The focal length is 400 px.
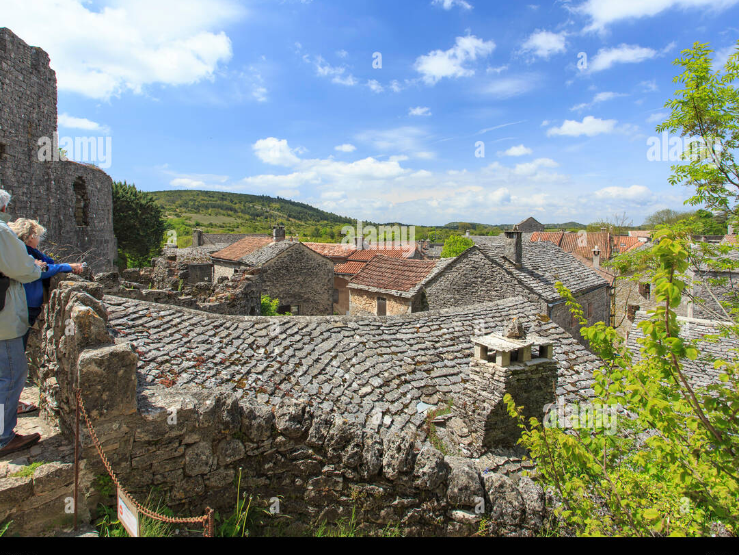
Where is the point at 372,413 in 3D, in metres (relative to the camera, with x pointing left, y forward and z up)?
(-0.05, 6.40, -2.18)

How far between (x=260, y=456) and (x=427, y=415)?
3.80 meters

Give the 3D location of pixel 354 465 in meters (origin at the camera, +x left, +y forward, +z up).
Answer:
(0.13, 3.49, -1.64)

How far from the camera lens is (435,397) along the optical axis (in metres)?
7.11

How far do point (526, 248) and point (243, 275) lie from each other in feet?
45.8

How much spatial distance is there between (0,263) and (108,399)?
4.54 ft

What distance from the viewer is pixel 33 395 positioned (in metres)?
4.43

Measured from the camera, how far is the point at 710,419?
3341 mm

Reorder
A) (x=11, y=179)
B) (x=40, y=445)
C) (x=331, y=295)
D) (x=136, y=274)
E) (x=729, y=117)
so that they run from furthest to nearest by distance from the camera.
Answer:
1. (x=331, y=295)
2. (x=136, y=274)
3. (x=11, y=179)
4. (x=729, y=117)
5. (x=40, y=445)

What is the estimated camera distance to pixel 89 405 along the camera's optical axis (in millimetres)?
2966

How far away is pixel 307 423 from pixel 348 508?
833 mm

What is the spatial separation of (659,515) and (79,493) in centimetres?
428

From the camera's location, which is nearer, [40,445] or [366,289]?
[40,445]

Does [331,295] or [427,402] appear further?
[331,295]

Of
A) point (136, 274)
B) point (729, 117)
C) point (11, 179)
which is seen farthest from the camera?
point (136, 274)

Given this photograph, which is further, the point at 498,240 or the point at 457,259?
the point at 498,240

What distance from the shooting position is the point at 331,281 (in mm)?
24849

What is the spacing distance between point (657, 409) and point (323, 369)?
5218mm

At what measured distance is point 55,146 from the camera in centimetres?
1389

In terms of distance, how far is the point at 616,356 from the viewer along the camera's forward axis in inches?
154

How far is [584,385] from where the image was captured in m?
7.61

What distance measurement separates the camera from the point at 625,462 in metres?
4.93

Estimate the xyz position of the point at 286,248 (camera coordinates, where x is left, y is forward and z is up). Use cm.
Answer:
(481, 2318, 174)
